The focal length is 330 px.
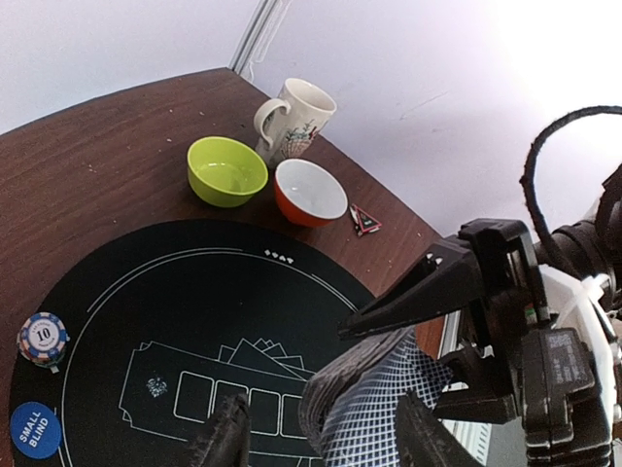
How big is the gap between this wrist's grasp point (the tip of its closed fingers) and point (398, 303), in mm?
68

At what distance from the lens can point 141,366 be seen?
25.8 cm

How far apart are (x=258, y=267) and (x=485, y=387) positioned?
309 millimetres

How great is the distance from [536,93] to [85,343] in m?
0.82

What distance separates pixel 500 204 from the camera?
26.23 inches

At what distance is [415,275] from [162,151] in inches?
16.33

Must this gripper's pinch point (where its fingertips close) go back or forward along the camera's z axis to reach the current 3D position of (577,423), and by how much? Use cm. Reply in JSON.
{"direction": "back", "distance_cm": 3.7}

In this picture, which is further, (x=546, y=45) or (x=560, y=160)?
(x=560, y=160)

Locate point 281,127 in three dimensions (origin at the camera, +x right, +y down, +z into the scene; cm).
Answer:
(-5.9, -17.6, 47.6)

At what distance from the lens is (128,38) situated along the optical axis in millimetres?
401

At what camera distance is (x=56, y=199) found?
0.30 metres

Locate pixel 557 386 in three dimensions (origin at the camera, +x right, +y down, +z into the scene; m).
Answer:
(0.063, 0.038, 0.065)

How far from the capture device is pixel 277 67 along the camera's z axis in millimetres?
716

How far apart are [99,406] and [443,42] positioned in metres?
0.78

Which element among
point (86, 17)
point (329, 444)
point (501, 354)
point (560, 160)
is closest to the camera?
point (329, 444)

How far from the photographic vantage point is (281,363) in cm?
33.7

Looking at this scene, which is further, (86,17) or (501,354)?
(86,17)

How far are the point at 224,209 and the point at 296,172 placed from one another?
0.13 m

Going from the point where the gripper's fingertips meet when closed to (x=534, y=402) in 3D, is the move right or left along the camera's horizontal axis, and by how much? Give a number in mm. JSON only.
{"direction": "right", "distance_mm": 54}

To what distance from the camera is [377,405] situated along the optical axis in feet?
0.39

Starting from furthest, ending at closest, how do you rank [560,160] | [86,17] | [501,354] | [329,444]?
[560,160] > [86,17] > [501,354] > [329,444]

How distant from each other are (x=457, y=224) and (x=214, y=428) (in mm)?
759

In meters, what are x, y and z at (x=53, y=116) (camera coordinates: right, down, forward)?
(-0.402, -0.192, 0.354)

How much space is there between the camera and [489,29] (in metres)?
0.49

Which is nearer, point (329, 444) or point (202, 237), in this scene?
point (329, 444)

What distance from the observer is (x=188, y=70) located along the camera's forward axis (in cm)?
59.7

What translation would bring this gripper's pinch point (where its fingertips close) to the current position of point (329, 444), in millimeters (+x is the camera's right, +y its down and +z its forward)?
(3, 27, 19)
